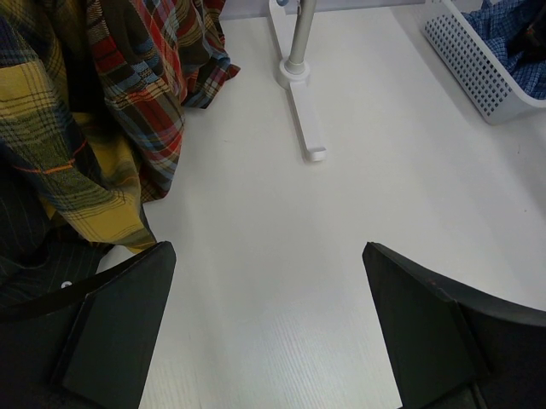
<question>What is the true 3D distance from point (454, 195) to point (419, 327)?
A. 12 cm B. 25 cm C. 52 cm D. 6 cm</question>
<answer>C</answer>
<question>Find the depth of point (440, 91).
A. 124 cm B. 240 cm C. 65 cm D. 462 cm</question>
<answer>C</answer>
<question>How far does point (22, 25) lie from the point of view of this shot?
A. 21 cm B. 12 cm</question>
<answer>A</answer>
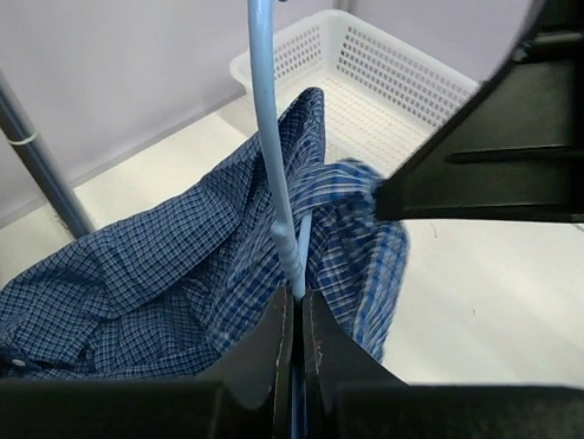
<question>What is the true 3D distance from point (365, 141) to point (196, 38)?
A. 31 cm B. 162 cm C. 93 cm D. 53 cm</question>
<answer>A</answer>
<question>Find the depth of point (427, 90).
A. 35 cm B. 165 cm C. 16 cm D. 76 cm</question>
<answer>D</answer>
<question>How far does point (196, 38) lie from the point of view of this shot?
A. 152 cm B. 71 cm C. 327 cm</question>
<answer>B</answer>
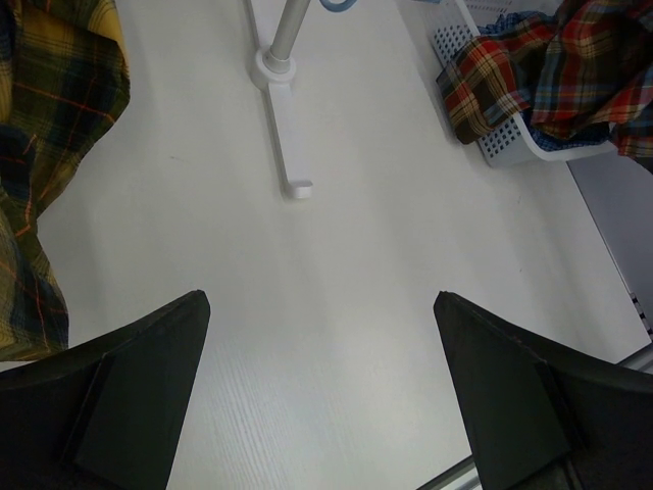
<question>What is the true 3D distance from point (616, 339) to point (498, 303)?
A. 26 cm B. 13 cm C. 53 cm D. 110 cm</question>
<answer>A</answer>
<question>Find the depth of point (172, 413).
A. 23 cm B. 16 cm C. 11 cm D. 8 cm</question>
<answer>C</answer>
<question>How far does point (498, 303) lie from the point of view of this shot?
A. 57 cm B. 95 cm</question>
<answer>A</answer>
